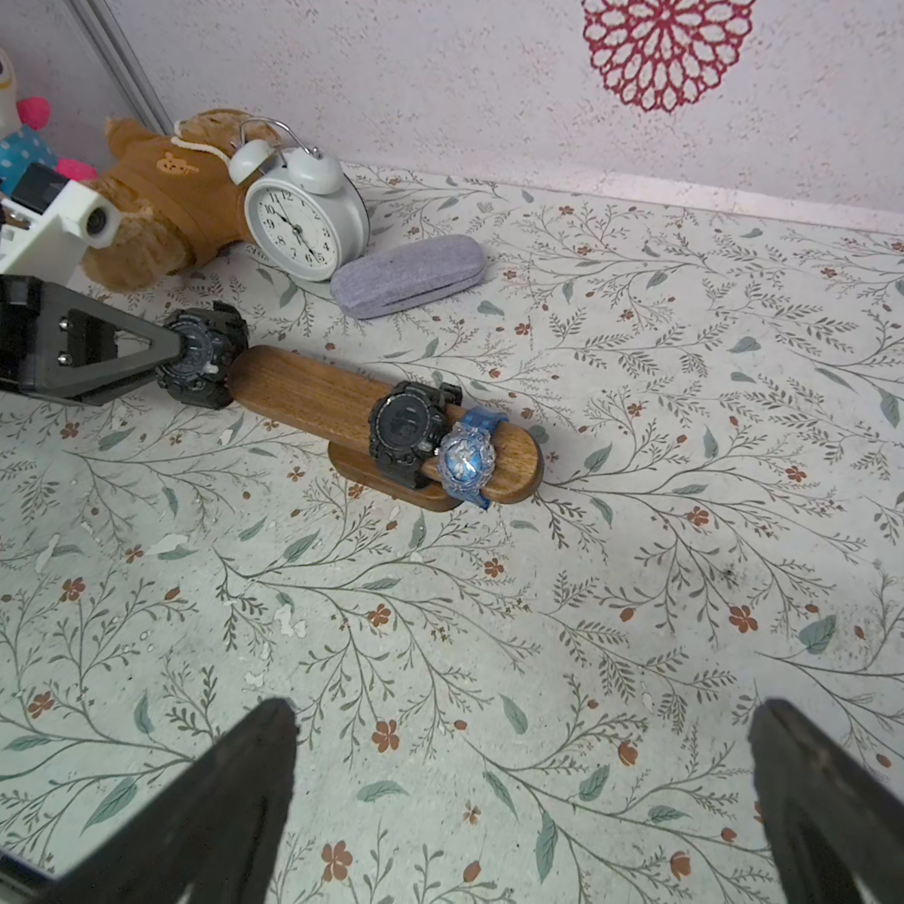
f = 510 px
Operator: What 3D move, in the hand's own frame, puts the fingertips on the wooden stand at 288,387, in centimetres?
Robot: Left 18 cm, down 5 cm, forward 30 cm.
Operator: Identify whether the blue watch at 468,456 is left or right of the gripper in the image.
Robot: Left.
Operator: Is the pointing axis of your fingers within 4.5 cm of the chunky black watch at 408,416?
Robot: No.
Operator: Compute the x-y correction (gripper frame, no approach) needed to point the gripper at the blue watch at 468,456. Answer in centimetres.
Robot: Left 4 cm, down 6 cm.
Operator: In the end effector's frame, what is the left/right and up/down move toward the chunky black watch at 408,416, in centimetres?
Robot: Left 8 cm, down 5 cm.
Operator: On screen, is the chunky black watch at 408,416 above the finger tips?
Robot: Yes.
